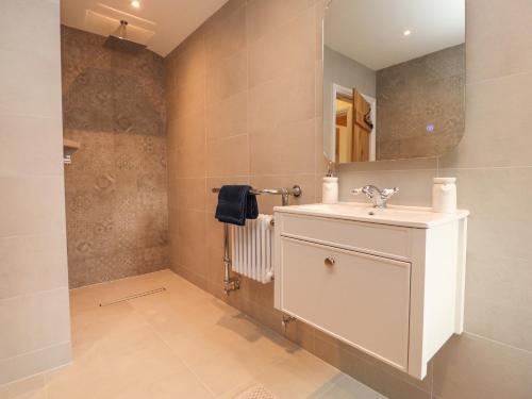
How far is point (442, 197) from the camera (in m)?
0.99
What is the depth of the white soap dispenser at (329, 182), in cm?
135.7
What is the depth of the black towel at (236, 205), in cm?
162.3
